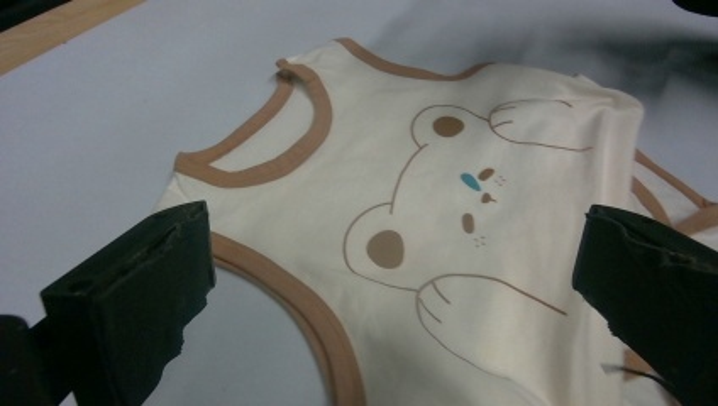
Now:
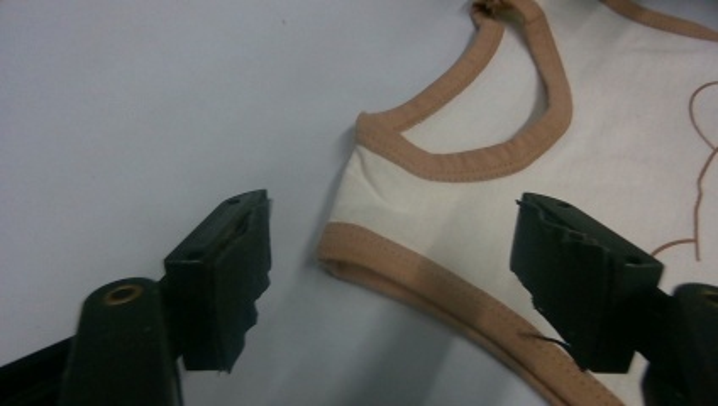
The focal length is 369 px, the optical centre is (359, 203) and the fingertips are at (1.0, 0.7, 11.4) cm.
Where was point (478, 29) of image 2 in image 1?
[277, 90]
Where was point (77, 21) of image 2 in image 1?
out of view
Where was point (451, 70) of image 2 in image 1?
[250, 119]
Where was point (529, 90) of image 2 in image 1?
[306, 124]
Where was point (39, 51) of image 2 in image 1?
out of view
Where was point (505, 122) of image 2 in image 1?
[283, 147]
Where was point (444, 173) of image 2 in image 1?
[234, 182]
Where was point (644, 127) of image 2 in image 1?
[377, 139]
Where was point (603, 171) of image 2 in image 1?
[342, 169]
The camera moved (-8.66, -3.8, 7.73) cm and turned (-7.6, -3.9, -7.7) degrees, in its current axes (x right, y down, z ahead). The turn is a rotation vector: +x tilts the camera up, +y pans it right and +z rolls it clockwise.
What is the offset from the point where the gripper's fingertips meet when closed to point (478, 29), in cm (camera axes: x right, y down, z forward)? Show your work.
Same point in image 1: (277, 90)
Lens distortion: small
With the camera's turn undone = (277, 90) rotated by (7.6, 3.9, 7.7) degrees = (319, 27)
Shift in x = 319 - 478 = -159 px
Pixels from centre = 319 - 359 = -40 px
Depth = (focal length · move right - pixels from centre · move ahead) / shift = (369 · (-8.66) - (-40) · 7.73) / (-159) = (-3195.54 - (-309.2)) / (-159) = -2886.34 / (-159) = 18.2 cm
Right of the camera = (x - centre x) · depth / focal length = (478 - 359) · 18.2 / 369 = 5.9 cm
Down from the camera = (y - centre y) · depth / focal length = (29 - 203) · 18.2 / 369 = -8.6 cm
From the fingertips = (right, down, depth) - fingertips = (5.9, -8.6, 18.2) - (1.0, 0.7, 11.4) = (4.9, -9.3, 6.8) cm
Between the fingers? no
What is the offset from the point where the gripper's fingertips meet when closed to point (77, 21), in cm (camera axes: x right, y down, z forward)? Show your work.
Same point in image 1: out of view, so can't triangulate
Depth ≈ 16.8 cm
Right of the camera ≈ -13.0 cm
Down from the camera ≈ -8.4 cm
From the fingertips = (right, down, depth) - fingertips = (-13.0, -8.4, 16.8) - (1.0, 0.7, 11.4) = (-14.0, -9.1, 5.4) cm
Between the fingers? no
